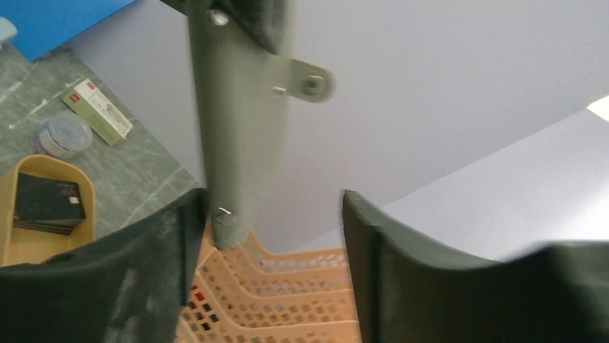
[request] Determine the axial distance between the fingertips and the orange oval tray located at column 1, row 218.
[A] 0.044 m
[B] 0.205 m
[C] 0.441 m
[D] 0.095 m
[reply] D
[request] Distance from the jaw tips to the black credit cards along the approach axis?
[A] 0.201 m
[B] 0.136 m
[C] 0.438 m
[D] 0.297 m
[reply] B
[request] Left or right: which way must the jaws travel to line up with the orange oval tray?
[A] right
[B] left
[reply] B
